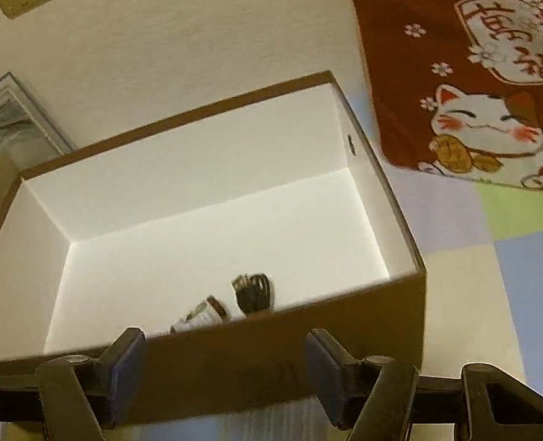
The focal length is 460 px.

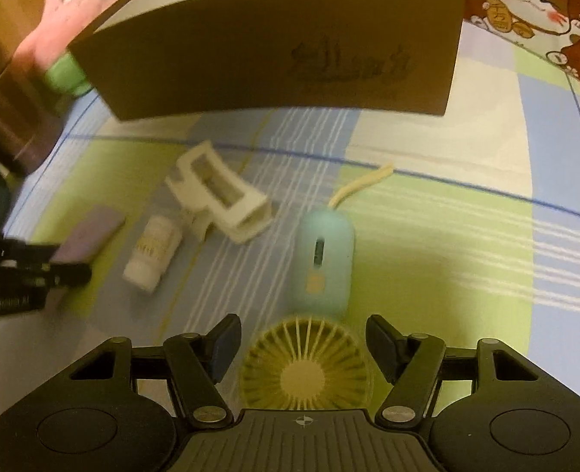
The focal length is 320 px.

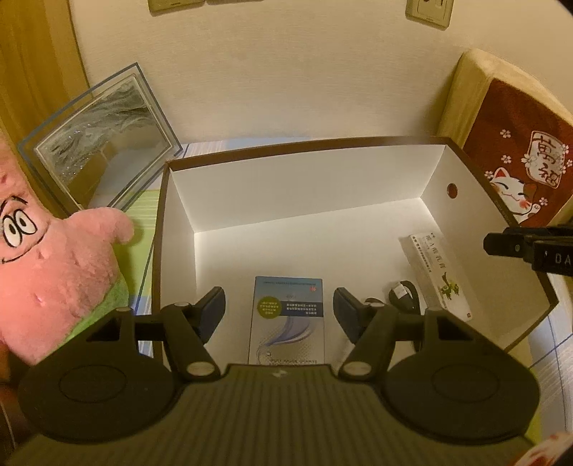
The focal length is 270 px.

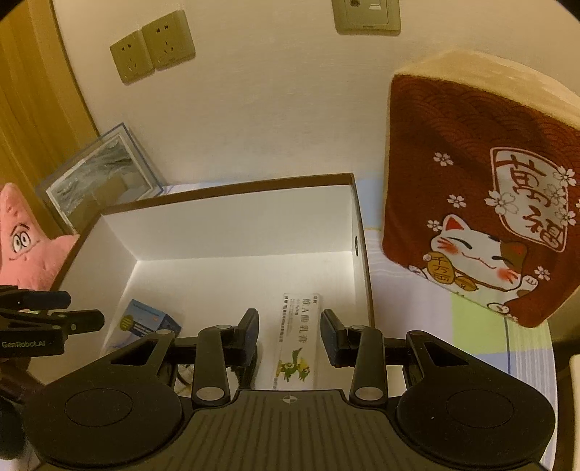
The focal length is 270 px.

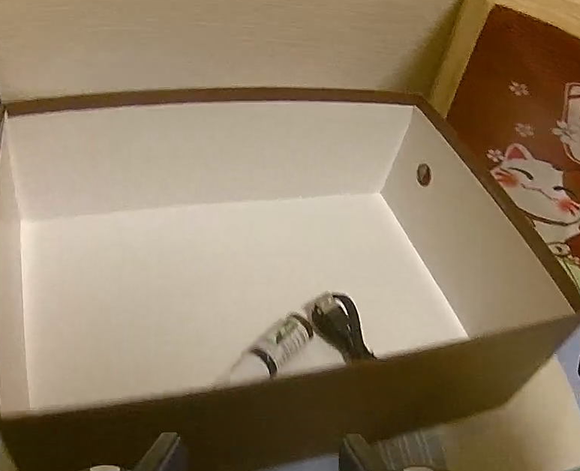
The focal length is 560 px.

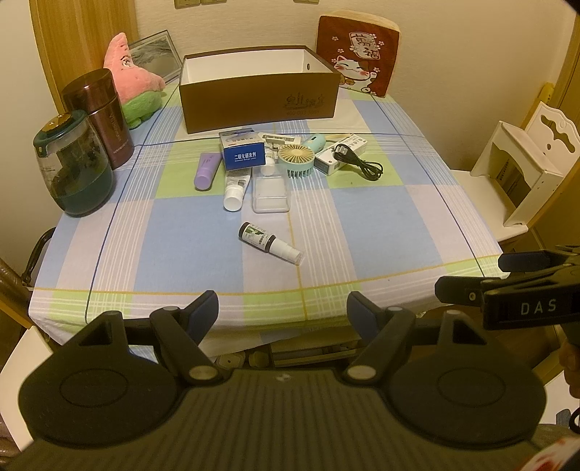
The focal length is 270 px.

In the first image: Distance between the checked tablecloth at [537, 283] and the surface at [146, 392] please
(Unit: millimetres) 312 mm
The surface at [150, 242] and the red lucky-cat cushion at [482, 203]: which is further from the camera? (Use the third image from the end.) the surface at [150, 242]
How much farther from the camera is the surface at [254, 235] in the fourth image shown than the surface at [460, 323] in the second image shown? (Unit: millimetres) 162 mm
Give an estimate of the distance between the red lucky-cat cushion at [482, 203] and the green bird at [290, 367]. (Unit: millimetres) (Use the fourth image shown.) 224 mm
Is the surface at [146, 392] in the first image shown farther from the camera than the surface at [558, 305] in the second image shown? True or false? true
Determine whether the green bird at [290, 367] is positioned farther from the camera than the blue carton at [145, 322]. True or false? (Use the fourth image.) false
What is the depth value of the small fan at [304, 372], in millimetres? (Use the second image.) 128 mm
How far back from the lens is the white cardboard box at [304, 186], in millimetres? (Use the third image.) 302 mm
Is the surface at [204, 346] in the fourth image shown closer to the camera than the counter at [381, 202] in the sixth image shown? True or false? true
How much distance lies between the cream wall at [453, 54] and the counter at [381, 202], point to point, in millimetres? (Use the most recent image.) 931 mm
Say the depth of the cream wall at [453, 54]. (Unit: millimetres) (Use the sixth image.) 774 mm
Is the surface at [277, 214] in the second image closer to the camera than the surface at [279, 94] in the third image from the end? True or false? true
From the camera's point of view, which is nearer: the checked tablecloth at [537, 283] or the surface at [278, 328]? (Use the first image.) the surface at [278, 328]
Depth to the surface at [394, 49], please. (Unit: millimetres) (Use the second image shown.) 190 mm
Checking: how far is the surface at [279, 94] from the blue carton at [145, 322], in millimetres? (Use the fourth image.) 356 mm
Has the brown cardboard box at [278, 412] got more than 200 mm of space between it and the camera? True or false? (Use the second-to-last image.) true
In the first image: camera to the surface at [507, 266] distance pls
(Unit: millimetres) 354 mm
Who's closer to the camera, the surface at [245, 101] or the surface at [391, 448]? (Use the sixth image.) the surface at [391, 448]
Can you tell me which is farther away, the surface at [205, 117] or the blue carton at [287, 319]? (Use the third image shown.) the surface at [205, 117]
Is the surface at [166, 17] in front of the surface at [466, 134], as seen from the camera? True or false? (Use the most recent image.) true
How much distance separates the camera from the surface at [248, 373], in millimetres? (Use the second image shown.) 131 mm
